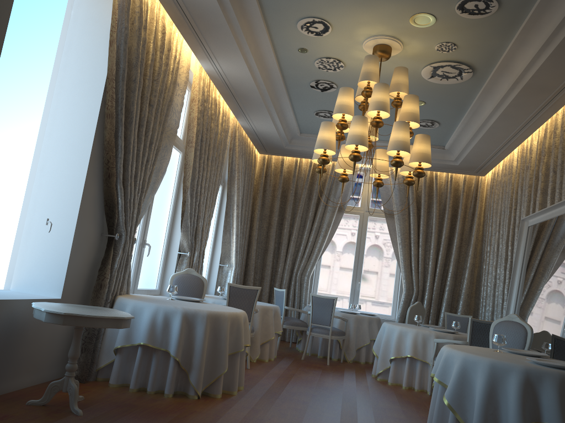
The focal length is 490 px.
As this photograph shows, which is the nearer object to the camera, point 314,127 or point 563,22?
point 563,22

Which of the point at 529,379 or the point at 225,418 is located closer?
the point at 529,379

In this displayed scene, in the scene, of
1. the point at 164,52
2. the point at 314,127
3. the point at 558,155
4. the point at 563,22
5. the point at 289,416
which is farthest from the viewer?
the point at 314,127

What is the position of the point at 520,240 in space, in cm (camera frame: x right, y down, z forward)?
(346, 42, 712)

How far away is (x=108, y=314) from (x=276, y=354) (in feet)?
15.0

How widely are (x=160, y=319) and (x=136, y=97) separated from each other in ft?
7.64

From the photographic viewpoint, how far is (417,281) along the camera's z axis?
402 inches

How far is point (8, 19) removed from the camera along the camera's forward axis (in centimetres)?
354

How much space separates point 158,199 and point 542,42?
5.55m

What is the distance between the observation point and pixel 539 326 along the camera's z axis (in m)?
5.89

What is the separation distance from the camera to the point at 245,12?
18.8 ft

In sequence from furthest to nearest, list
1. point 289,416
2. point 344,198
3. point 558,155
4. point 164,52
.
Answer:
point 344,198 → point 558,155 → point 164,52 → point 289,416

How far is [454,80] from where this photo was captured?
6759mm

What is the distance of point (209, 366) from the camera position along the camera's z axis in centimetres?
487

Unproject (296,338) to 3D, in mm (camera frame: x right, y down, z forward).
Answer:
(287, 2701, 10393)

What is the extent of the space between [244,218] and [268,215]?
1.04m

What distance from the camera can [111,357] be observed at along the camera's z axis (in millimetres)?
4867

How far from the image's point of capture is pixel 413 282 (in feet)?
33.5

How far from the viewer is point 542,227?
651 centimetres

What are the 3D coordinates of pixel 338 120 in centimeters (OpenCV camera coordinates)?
(68, -111, 593)

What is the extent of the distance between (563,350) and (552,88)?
10.4 ft

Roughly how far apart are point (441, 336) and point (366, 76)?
371 cm

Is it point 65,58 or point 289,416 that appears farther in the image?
point 65,58
